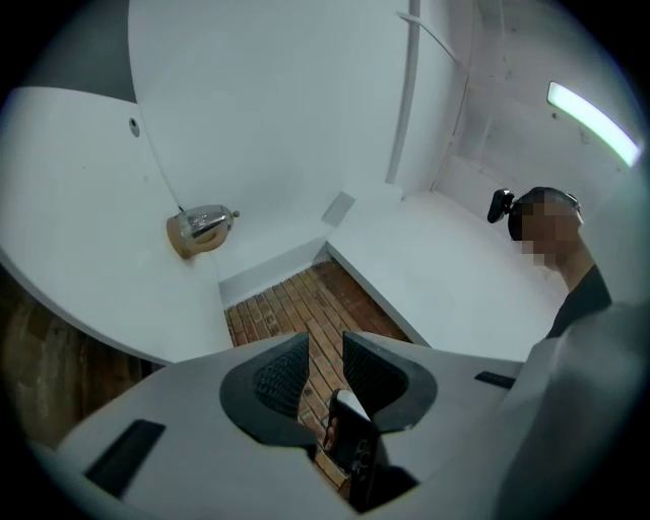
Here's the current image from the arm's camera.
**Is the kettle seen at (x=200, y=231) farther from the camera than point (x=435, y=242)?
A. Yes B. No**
B

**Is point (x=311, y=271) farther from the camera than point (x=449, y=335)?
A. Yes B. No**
A

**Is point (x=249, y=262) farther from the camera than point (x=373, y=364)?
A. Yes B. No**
A

